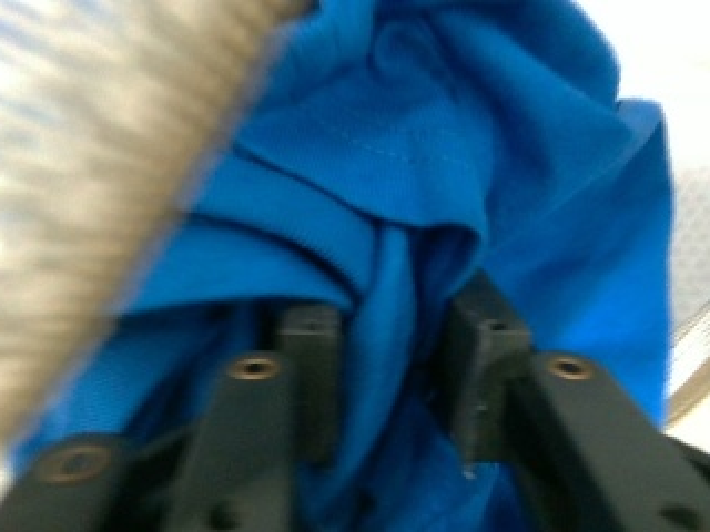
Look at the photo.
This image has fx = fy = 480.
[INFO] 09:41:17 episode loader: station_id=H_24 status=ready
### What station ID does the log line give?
H_24

### What is the distance between the blue cloth at (440, 167) and the point at (205, 357), measured point to point (centimeters)? No need to be exact. Format: JSON
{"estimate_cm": 6}

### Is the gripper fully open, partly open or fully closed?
Partly open

### I need to know: is the blue cloth at (440, 167) over 20 cm from the camera? Format: JSON
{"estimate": false}

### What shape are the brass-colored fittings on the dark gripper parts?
Round rings

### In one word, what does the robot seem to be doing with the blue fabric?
Grasping

